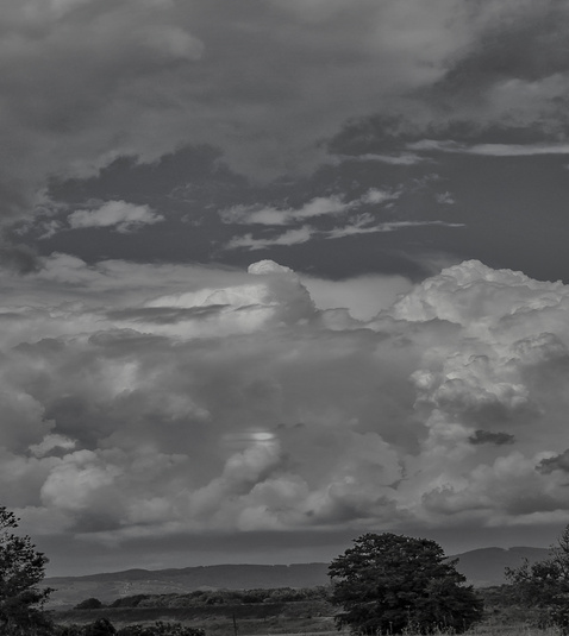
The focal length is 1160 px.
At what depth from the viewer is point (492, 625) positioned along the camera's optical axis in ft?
255

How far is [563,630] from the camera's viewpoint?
40.2 metres

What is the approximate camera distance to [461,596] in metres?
74.4

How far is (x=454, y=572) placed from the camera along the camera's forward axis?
7715 cm

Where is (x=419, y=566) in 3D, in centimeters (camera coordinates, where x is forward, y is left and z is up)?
(7704, -856, -1600)

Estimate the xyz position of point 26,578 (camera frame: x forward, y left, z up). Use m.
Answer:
(49.64, 11.09, -11.20)

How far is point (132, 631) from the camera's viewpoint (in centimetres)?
7427

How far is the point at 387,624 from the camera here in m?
74.6

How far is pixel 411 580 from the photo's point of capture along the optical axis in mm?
75243

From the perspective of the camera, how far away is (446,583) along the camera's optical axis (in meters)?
75.1

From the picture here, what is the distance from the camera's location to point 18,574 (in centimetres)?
4956
